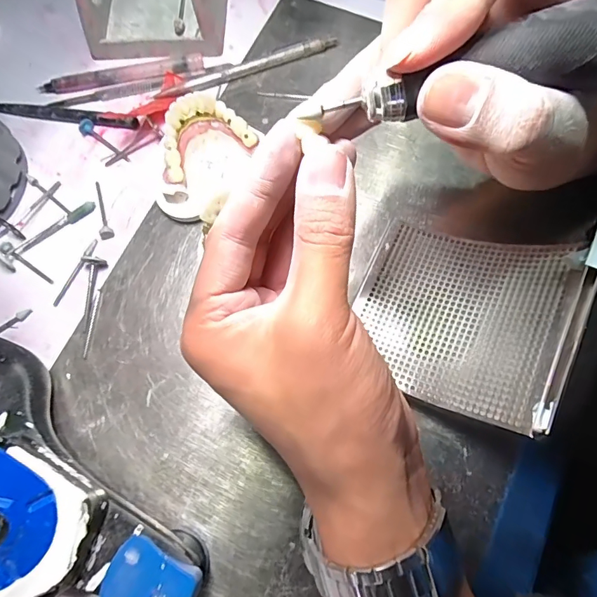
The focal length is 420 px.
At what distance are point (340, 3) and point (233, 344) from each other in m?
0.306

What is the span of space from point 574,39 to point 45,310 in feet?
0.965

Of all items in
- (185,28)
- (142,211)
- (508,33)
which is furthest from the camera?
(185,28)

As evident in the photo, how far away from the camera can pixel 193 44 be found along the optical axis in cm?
30.6

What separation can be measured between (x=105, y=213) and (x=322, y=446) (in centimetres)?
22.8

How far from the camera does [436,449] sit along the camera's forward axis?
235mm

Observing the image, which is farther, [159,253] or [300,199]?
[159,253]

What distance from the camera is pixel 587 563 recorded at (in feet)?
1.117

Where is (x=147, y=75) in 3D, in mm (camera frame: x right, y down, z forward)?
(-111, -163, 309)

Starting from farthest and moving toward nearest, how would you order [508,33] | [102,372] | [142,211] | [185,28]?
[185,28]
[142,211]
[102,372]
[508,33]

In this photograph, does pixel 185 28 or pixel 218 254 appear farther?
pixel 185 28

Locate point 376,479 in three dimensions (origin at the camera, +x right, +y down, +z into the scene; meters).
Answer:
(0.025, 0.059, 0.138)

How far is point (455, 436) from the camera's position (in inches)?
9.29

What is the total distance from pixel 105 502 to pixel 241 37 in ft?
1.054

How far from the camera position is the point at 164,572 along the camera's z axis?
0.189 metres

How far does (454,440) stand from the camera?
0.235 m

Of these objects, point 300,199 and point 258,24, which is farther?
point 258,24

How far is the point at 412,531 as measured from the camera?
14.6 centimetres

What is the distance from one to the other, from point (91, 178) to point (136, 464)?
19.2 cm

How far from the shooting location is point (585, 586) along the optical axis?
33.9cm

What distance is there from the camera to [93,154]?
297 millimetres

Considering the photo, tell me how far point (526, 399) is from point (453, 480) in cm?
7.0

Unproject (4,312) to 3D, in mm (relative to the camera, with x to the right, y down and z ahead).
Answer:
(-188, 9, 269)
